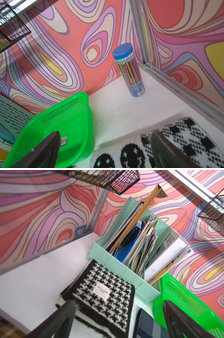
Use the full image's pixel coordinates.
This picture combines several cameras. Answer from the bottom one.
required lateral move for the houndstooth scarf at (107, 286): left
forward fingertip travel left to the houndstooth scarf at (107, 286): 17 cm
